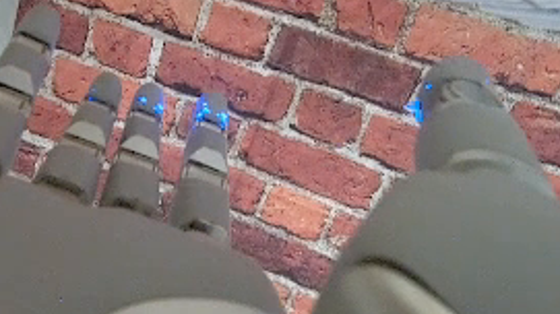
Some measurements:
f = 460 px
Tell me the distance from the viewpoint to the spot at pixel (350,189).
I'd estimate 67.7 cm.

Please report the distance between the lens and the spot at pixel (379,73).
About 62.7 cm from the camera.

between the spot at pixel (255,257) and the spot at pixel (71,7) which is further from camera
The spot at pixel (255,257) is further.

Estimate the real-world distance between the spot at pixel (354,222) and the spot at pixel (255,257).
My estimate is 15.0 cm.

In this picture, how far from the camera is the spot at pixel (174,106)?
That's 63.5 cm.

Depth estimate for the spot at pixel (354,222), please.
Around 69.3 cm.

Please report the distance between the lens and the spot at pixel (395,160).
Somewhere near 66.4 cm.

